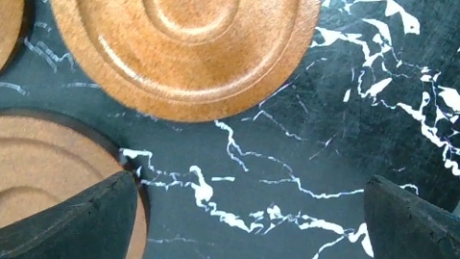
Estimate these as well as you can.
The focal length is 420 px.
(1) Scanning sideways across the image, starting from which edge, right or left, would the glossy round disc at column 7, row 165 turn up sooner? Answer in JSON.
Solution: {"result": "left"}
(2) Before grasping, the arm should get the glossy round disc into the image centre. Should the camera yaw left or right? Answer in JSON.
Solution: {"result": "left"}
